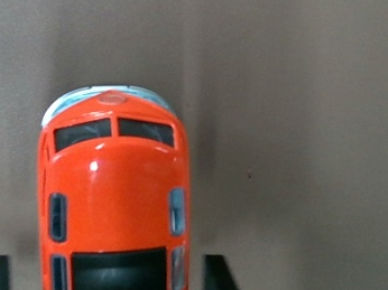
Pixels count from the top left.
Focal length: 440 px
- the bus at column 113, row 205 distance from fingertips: 55 mm
